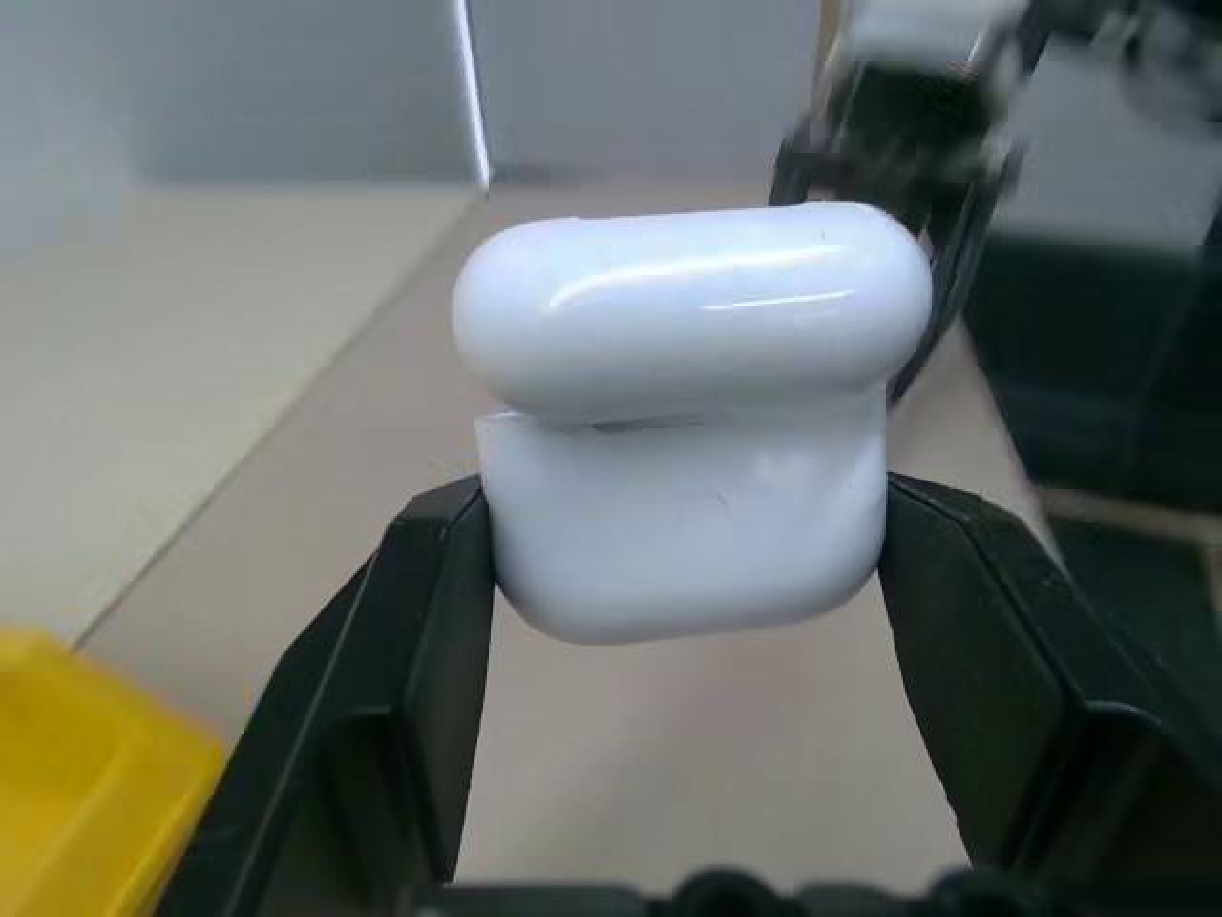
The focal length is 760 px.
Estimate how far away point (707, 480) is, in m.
0.087
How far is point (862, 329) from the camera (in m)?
0.077
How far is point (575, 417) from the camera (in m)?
0.082
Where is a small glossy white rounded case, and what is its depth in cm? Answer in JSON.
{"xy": [690, 367], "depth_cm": 7.8}
